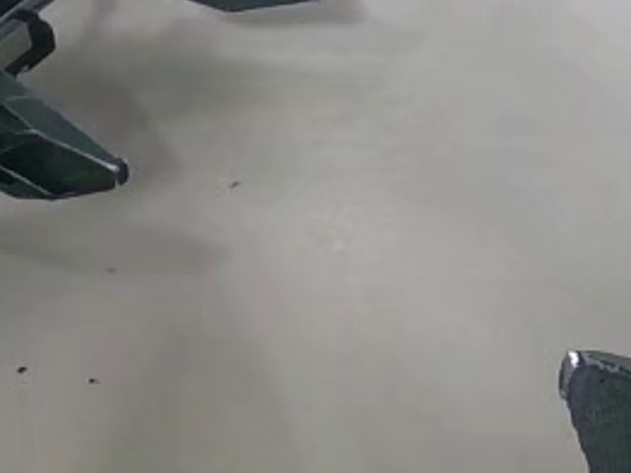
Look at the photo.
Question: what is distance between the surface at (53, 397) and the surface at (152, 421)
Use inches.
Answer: 0.8 in

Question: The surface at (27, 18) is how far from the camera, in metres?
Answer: 0.232 m

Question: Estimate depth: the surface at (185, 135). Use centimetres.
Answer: 22.5 cm

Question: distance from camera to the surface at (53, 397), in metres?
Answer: 0.161 m

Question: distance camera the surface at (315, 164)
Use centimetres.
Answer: 20.1 cm

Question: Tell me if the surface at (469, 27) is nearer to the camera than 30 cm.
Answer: yes

